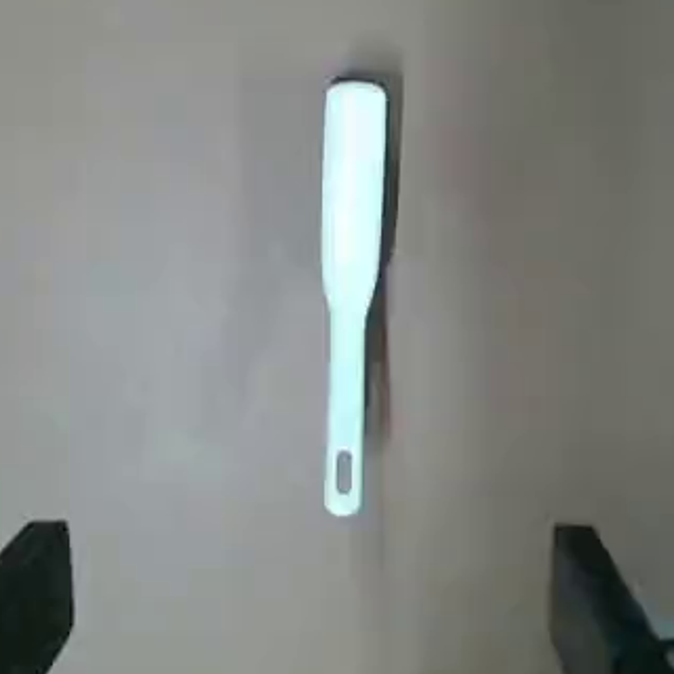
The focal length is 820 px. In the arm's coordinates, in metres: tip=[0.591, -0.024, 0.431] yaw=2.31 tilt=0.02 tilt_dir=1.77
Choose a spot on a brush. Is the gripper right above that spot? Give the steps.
Brush: at (350, 287)
Spot straight below the gripper: (345, 269)
Error right in the picture ≈ 0.003 m
Error up in the picture ≈ -0.011 m
Picture right, in the arm's axes = (cos(yaw), sin(yaw)) = (cos(2.31), sin(2.31)) = (-0.674, 0.739)
Picture up, in the arm's axes = (-sin(yaw), cos(yaw)) = (-0.739, -0.674)
Move = error right · picture right + error up · picture up = 0.003 · (-0.674, 0.739) + (-0.011) · (-0.739, -0.674) = (0.006, 0.010) m
Goal = tip + move = (0.591, -0.024) + (0.006, 0.010) = (0.597, -0.014) m
Distance to move = √(0.006² + 0.010²) = 0.012 m
Lined up (within 0.02 m)? 0.012 < 0.02, so yes
